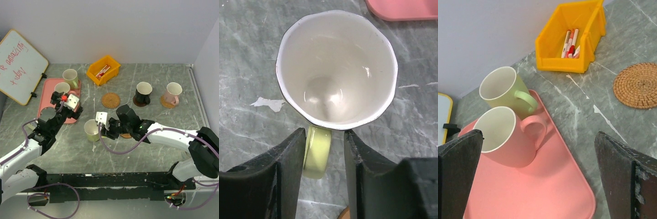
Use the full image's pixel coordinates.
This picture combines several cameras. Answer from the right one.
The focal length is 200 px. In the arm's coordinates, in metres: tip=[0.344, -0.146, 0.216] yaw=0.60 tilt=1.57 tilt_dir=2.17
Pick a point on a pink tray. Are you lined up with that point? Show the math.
Pink tray: at (535, 191)
Where the gripper would land if it went straight down: (590, 199)
Offset right in the image ≈ -0.090 m
Offset up in the image ≈ 0.022 m
Image right, in the arm's axes = (cos(yaw), sin(yaw)) = (cos(0.60), sin(0.60)) = (0.825, 0.565)
Image up, in the arm's axes = (-sin(yaw), cos(yaw)) = (-0.565, 0.825)
Move = offset right * image right + offset up * image up = -0.090 * (0.825, 0.565) + 0.022 * (-0.565, 0.825) = (-0.087, -0.033) m
Goal = tip + move = (0.344, -0.146) + (-0.087, -0.033) = (0.257, -0.179) m
Length of the move = sqrt((-0.087)^2 + (-0.033)^2) = 0.093 m
Lined up (within 0.02 m)? 0.093 >= 0.02, so no
